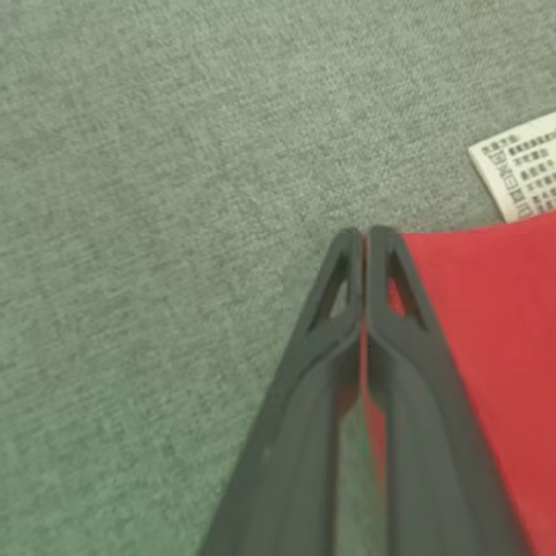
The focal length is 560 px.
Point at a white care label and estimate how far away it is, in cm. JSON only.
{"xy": [534, 161], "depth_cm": 12.6}
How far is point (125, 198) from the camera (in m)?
0.11
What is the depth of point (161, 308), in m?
0.10
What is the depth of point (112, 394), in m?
0.10
